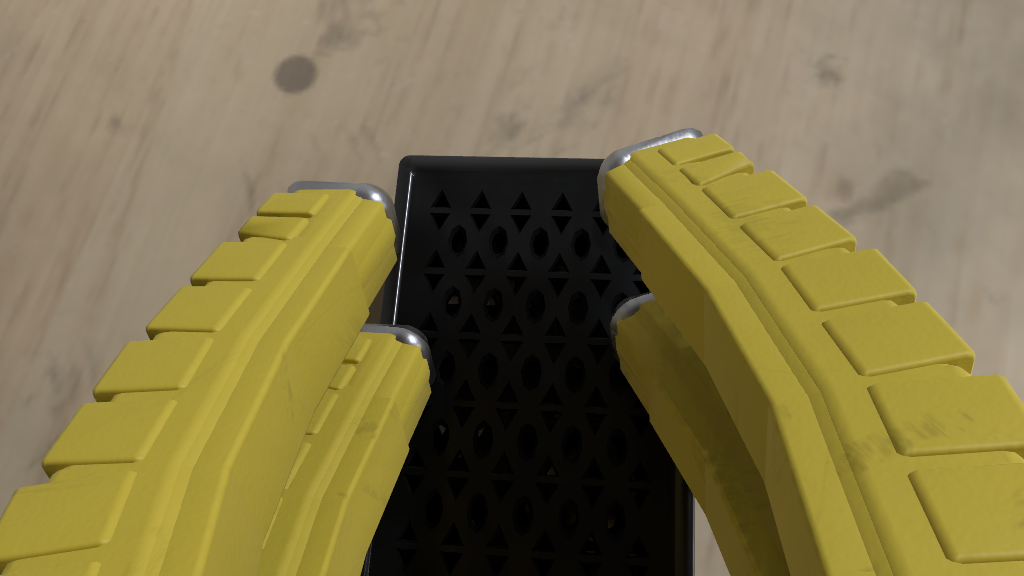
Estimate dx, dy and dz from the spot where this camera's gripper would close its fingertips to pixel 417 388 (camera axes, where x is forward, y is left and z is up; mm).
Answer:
(3, 17, -19)

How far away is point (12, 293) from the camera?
8.23 inches

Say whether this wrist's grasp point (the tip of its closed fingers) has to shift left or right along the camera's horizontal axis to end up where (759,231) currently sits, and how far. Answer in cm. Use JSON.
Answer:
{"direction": "right", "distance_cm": 3.2}

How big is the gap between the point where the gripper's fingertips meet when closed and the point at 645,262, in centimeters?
3.2

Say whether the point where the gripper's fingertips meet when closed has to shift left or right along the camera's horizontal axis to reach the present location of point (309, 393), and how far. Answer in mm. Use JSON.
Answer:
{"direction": "left", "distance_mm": 27}

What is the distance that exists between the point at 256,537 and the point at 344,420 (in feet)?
0.14

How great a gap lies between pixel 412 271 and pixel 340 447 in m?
0.05

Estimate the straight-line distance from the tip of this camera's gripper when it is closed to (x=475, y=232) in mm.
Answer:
33

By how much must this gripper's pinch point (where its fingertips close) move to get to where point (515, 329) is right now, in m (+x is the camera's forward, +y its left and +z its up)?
(0.045, -0.001, -0.010)

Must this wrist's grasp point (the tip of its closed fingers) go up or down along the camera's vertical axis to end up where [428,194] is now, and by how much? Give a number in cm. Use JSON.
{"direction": "up", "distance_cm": 2.0}

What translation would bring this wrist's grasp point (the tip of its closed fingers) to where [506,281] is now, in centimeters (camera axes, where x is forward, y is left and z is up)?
(2.6, 0.1, 0.1)

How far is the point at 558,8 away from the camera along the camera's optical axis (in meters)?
0.22

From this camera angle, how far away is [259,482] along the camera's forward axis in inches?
3.73

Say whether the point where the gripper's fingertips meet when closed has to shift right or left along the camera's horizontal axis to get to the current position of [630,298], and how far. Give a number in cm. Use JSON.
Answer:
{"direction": "right", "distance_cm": 2.2}

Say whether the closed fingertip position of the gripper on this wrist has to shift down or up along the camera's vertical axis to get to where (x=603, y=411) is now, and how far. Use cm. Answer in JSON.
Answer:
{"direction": "down", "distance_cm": 2.5}

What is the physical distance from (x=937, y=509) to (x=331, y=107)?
181 millimetres

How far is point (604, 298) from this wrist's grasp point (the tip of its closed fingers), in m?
0.03

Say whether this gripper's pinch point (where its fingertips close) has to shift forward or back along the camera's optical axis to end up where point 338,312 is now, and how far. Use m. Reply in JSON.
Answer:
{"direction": "back", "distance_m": 0.028}

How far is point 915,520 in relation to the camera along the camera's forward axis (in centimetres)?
7.0

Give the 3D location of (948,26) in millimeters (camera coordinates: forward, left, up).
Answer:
(208, -109, 65)
